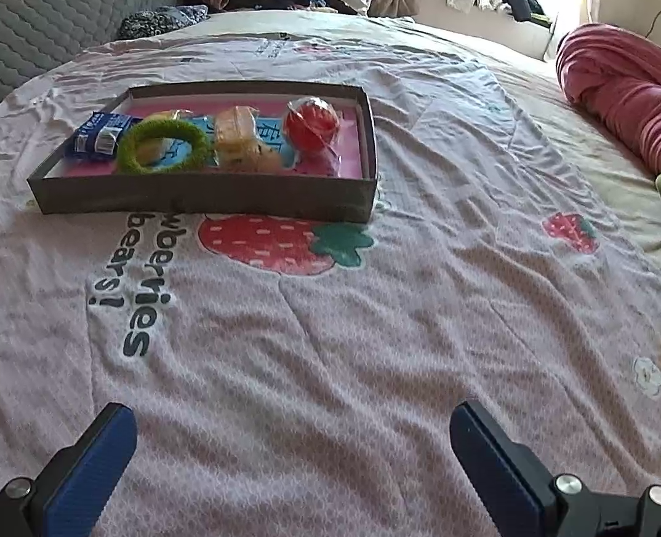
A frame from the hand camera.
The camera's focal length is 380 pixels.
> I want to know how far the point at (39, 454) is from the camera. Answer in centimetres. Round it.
From where the picture was taken, the point at (39, 454) is about 12 cm away.
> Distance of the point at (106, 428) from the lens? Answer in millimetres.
In camera coordinates, the point at (106, 428) has a depth of 83 mm.
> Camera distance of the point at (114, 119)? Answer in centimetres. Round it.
In camera coordinates, the point at (114, 119) has a depth of 33 cm.
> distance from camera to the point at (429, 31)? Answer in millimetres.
Along the camera's viewing axis, the point at (429, 31) is 1173 mm out.
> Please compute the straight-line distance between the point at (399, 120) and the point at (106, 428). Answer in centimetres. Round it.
The distance separating the point at (399, 120) and the point at (106, 428) is roughly 43 cm.
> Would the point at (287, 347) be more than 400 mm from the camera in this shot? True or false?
False
